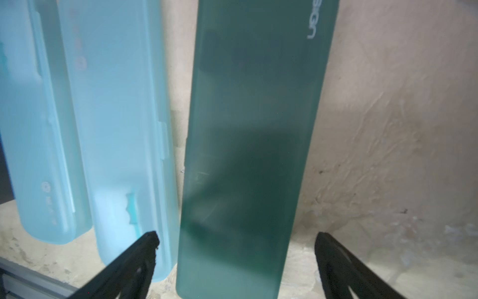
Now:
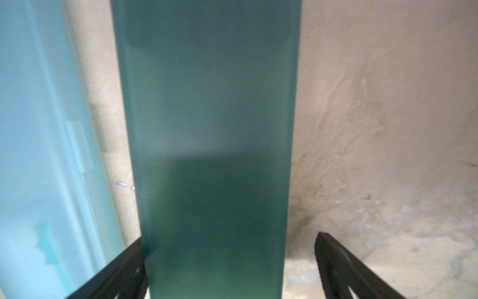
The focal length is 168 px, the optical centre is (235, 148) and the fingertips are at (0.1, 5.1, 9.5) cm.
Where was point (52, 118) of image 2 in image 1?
[150, 119]
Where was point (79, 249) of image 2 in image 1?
[152, 215]
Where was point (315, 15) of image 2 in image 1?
[355, 46]
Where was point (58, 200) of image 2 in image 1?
[144, 177]
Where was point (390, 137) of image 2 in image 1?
[429, 154]
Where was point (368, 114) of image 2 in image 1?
[406, 132]
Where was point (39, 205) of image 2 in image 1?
[131, 179]
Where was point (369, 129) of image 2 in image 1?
[406, 145]
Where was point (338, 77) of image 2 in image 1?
[376, 98]
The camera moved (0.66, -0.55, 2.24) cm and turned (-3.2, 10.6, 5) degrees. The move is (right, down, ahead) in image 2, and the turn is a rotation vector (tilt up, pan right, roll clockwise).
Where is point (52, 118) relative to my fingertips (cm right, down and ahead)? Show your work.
Match in image 1: (150, 119)
Lens distortion: small
With the camera's turn undone = (150, 119) rotated by (3.2, -10.6, -5) degrees = (102, 115)
Shift in x = 102 - 52 = 50 px
Pixels from centre = 102 - 235 = -133 px
Depth = (focal length * move right - pixels from centre * move ahead) / shift = (168 * 0.66 - (-133) * 2.24) / 50 = (110.88 - (-297.92)) / 50 = 408.8 / 50 = 8.2 cm
Right of the camera = (x - centre x) * depth / focal length = (52 - 235) * 8.2 / 168 = -8.9 cm
Down from the camera = (y - centre y) * depth / focal length = (118 - 148) * 8.2 / 168 = -1.5 cm
Offset = (right, down, depth) - fingertips = (-8.9, -1.5, 8.2) - (0.1, 5.1, 9.5) = (-9.0, -6.6, -1.3) cm
Would closing now pinch that exact spot? no
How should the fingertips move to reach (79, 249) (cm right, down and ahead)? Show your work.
Match in image 1: (152, 215)
Lens distortion: small
With the camera's turn undone = (152, 215) rotated by (3.2, -10.6, -5) degrees = (118, 220)
Shift in x = 118 - 79 = 39 px
Pixels from centre = 118 - 235 = -117 px
Depth = (focal length * move right - pixels from centre * move ahead) / shift = (168 * 0.66 - (-117) * 2.24) / 39 = (110.88 - (-262.08)) / 39 = 372.96 / 39 = 9.6 cm
Right of the camera ≈ -8.9 cm
Down from the camera ≈ 5.3 cm
Offset = (right, down, depth) - fingertips = (-8.9, 5.3, 9.6) - (0.1, 5.1, 9.5) = (-9.0, 0.2, 0.1) cm
Would closing now pinch that exact spot? no
